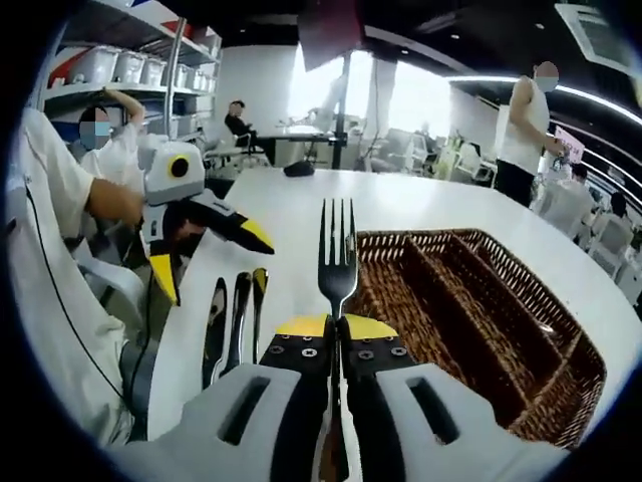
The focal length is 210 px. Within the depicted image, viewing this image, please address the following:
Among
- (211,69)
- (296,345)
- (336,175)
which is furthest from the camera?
(211,69)

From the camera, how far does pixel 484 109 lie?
3.942 metres

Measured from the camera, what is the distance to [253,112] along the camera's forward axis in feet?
12.156

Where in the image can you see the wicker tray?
(547, 402)

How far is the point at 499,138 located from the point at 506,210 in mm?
5593

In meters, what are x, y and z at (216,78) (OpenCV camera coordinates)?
(-1.862, -2.302, 2.424)

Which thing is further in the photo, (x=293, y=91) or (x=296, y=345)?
(x=293, y=91)

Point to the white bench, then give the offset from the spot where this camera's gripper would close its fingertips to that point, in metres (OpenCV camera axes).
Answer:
(291, 216), offset (-0.084, -0.067, 0.244)

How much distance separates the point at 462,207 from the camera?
52.9 cm

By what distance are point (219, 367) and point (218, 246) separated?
0.179 meters

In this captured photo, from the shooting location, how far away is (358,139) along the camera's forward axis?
221.0cm

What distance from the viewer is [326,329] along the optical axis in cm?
9.1

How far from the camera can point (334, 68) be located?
3.484 meters

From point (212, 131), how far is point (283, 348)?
155.81 inches

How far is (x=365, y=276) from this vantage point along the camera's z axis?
0.179 metres

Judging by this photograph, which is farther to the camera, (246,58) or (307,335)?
(246,58)

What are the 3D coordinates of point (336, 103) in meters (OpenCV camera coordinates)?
(0.015, -0.455, 0.723)

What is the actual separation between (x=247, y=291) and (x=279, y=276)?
44 millimetres

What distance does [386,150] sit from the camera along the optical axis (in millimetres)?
2897
